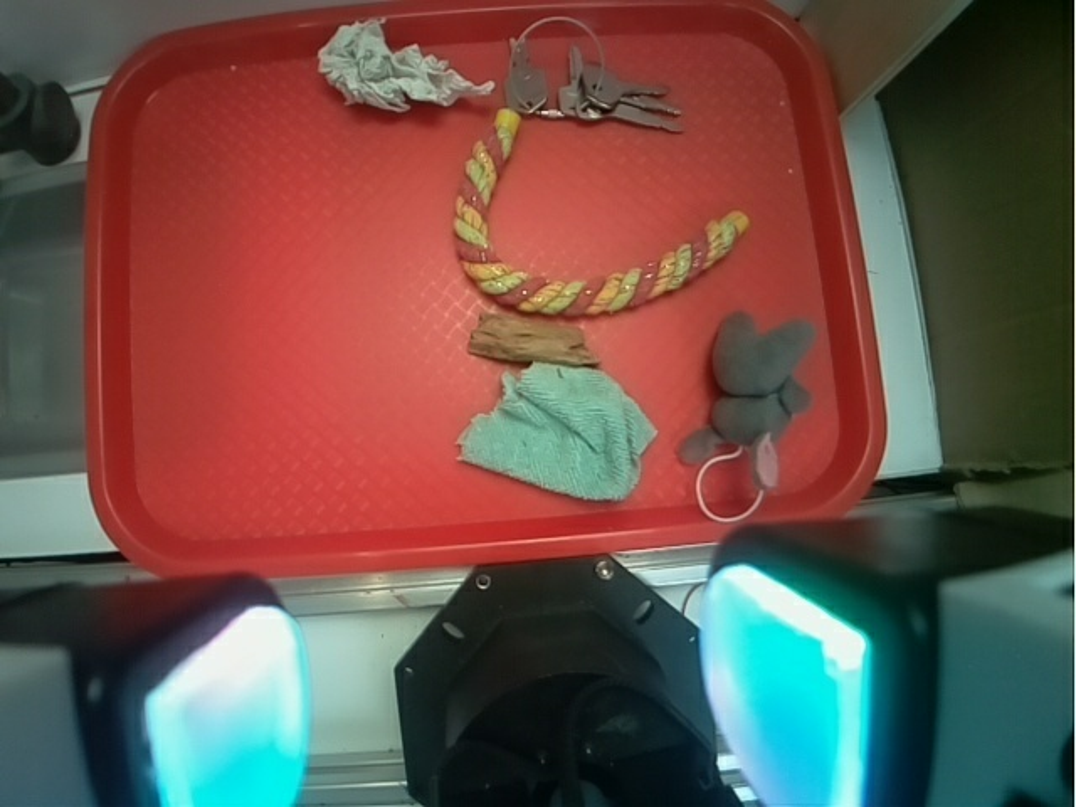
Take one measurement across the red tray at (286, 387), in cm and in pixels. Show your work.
Real size: about 40.5 cm
Edge pixels: (88, 306), (862, 254)
Size in the image = sqrt((862 - 88)^2 + (306 - 254)^2) = 776 px
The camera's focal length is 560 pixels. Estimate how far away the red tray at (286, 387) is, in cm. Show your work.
Depth = focal length * real size / size in the image = 560 * 40.5 / 776 = 29.2 cm
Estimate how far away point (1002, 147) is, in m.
0.244
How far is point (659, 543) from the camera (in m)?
0.272
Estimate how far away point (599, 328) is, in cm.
29.1
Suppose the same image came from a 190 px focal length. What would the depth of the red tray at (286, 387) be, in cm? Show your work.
Depth = focal length * real size / size in the image = 190 * 40.5 / 776 = 9.9 cm
